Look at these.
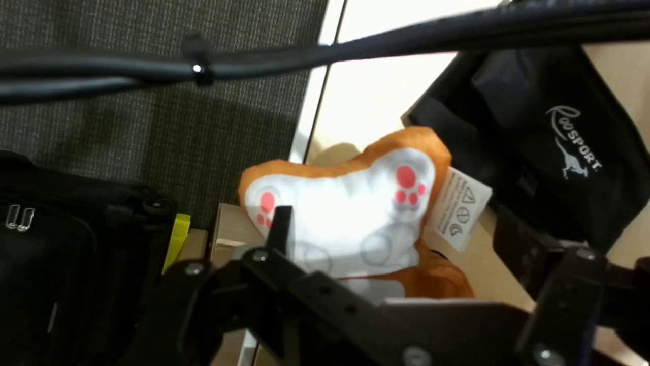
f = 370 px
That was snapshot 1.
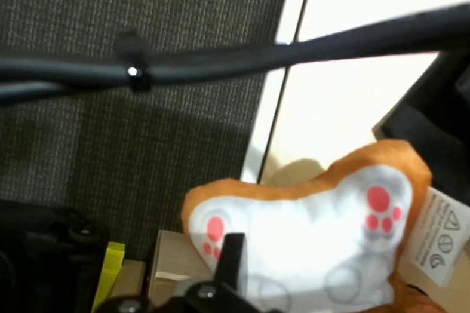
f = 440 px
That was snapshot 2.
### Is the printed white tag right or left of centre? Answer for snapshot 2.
right

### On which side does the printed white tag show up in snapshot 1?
right

